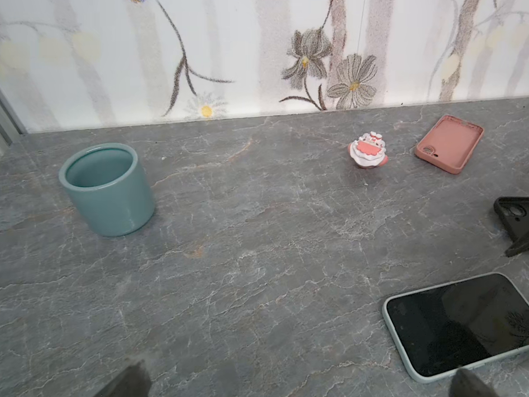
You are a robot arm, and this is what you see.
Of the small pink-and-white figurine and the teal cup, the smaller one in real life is the small pink-and-white figurine.
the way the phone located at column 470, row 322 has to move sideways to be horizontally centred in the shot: left.
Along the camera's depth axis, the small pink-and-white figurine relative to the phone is farther.
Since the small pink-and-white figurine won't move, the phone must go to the left in the image to meet it.
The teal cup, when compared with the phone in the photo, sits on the left.
